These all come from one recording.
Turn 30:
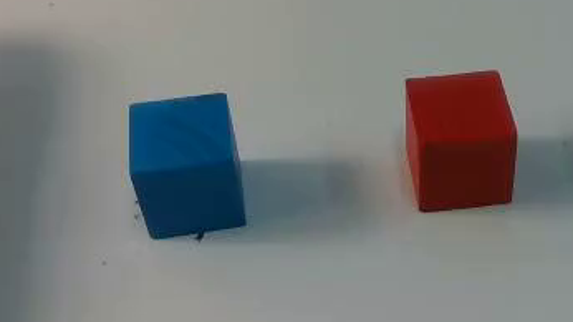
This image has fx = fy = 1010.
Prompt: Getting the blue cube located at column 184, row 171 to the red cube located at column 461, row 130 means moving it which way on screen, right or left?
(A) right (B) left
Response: A

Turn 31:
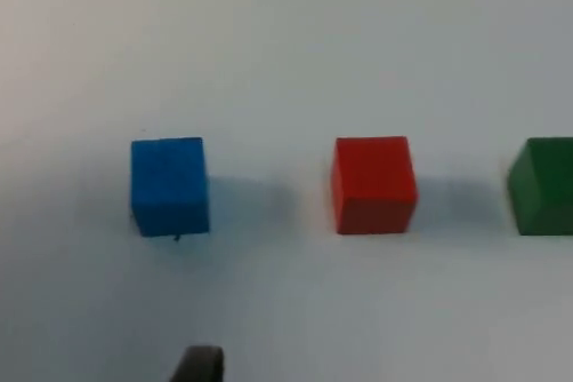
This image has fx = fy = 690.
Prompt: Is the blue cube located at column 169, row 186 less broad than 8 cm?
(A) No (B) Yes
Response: B

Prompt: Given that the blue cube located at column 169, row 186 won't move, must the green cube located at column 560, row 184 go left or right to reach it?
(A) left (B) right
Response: A

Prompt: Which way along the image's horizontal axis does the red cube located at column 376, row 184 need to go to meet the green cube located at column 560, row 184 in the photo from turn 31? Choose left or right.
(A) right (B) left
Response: A

